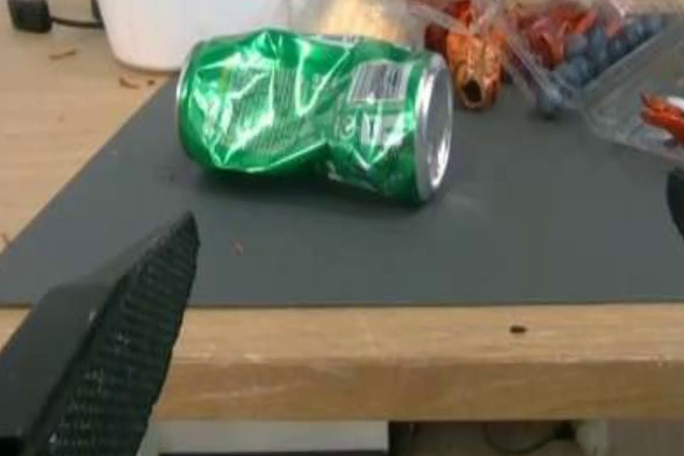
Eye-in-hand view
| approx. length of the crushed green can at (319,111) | 14.5 centimetres |
